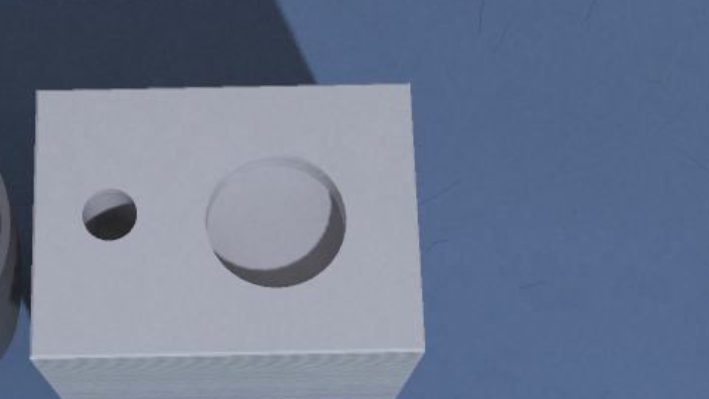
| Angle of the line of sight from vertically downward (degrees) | 19 |
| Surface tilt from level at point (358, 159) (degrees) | 0 |
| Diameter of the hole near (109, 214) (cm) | 1 |
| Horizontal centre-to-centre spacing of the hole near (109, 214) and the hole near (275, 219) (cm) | 3 |
